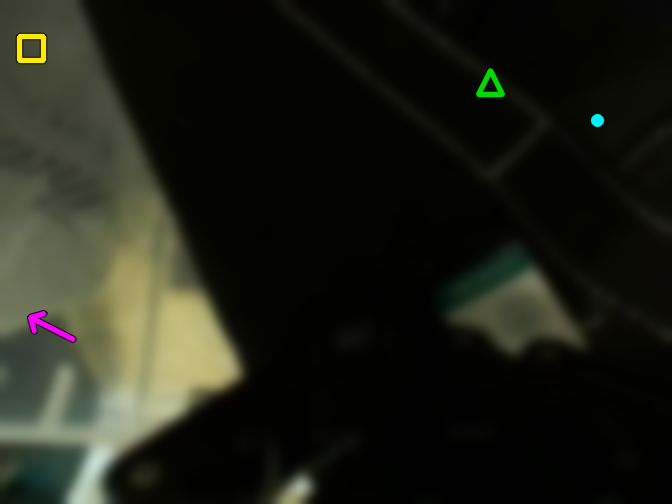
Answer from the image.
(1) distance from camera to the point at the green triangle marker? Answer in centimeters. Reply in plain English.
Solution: In this image, the depth of the point at the green triangle marker is roughly 16.8 cm.
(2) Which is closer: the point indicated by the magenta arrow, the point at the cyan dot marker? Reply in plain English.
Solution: In the depth comparison of the point indicated by the magenta arrow and the point at the cyan dot marker, the closer one is the point at the cyan dot marker.
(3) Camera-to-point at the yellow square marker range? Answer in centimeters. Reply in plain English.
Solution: From where the picture was taken, the point at the yellow square marker is about 28.6 cm away.
